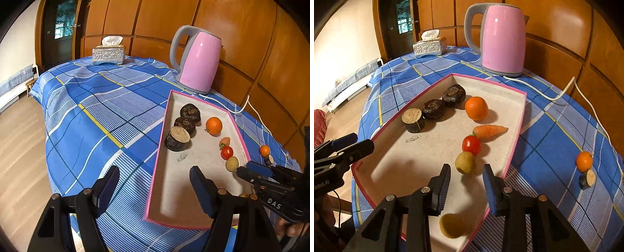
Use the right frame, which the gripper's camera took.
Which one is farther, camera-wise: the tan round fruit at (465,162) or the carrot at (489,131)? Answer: the carrot
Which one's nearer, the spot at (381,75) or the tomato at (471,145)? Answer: the tomato at (471,145)
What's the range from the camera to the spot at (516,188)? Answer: 13.3 cm
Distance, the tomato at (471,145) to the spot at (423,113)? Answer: 10.3 cm
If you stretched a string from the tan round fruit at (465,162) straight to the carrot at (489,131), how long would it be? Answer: 6.0 cm
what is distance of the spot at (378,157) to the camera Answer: 15.1 cm
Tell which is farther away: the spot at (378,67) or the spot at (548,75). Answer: the spot at (378,67)
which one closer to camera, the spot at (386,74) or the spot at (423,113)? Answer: the spot at (423,113)
